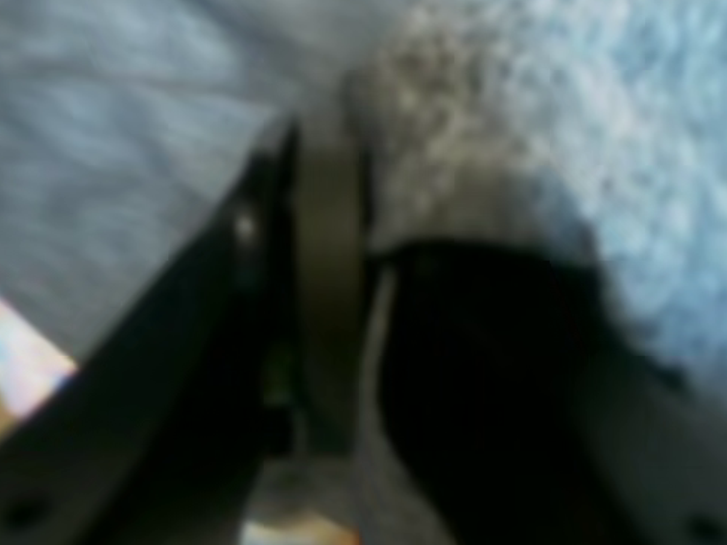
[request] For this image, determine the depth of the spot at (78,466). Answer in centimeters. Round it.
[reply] 6
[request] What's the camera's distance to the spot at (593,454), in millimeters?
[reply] 65
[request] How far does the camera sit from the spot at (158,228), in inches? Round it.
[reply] 11
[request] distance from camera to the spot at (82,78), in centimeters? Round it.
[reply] 29
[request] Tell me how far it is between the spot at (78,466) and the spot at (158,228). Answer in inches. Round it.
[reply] 9
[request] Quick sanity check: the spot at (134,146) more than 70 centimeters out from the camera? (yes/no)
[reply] No
